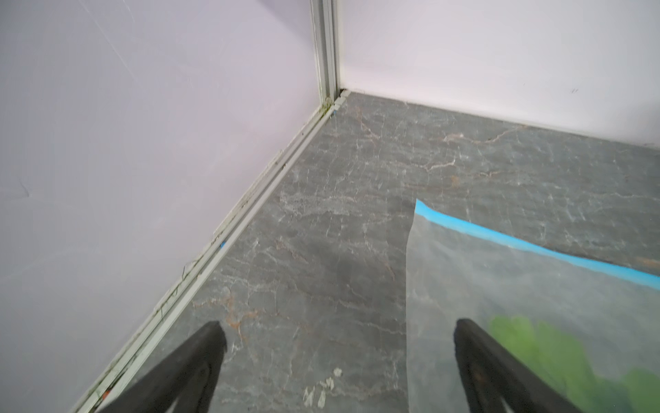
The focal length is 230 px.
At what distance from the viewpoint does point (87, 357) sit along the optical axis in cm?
22.9

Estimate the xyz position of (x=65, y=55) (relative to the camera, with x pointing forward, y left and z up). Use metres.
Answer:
(0.164, 0.191, 0.098)

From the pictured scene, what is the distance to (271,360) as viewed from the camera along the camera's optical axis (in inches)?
8.12

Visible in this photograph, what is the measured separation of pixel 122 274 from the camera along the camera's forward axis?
0.784ft

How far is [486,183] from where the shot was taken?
0.304 metres

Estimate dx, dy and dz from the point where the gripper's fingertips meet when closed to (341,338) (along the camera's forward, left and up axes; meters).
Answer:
(0.118, -0.007, -0.064)

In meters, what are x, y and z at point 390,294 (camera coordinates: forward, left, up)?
(0.231, -0.056, -0.085)

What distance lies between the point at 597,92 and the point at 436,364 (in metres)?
0.427

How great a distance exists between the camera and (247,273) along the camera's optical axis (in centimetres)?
25.6

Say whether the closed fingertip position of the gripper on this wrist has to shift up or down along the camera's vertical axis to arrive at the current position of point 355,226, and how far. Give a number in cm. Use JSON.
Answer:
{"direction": "up", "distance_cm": 2.5}

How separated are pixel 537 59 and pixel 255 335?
0.500 metres

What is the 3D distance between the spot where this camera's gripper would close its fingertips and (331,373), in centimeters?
13.3

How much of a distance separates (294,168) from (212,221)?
136mm

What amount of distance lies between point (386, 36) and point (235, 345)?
0.471 metres

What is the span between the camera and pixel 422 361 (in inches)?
7.79

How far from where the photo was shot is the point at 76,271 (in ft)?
0.667

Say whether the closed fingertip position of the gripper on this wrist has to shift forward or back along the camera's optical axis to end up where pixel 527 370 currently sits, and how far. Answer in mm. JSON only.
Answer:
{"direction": "back", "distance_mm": 26}

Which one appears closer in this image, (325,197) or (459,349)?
(459,349)

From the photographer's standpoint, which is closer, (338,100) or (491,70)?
(491,70)

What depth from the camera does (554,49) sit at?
0.324 metres

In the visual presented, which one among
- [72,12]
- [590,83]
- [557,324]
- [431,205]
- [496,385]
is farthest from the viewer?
[590,83]

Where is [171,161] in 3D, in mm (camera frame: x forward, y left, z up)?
(252, 177, 42)

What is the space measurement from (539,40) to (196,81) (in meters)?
0.454

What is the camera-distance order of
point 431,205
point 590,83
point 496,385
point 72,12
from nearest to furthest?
point 496,385, point 72,12, point 431,205, point 590,83

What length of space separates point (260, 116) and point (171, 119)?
136 millimetres

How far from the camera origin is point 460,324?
9.1cm

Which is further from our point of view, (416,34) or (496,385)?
(416,34)
